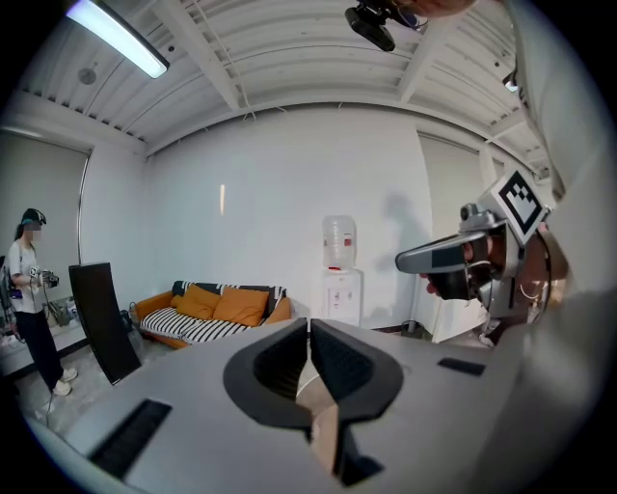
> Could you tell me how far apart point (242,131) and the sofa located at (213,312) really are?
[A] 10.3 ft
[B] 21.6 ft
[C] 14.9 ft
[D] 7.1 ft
[D]
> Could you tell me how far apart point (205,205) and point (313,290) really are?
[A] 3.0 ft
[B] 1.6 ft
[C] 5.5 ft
[C]
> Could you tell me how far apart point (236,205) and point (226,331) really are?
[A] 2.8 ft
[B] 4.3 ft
[B]
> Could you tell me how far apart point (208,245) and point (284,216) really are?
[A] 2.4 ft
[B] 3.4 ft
[B]
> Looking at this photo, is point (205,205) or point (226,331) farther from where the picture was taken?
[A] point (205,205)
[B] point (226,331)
[A]
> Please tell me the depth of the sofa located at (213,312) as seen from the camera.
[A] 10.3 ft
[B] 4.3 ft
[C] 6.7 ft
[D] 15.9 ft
[B]
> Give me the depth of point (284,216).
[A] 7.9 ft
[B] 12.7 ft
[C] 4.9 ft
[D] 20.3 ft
[C]
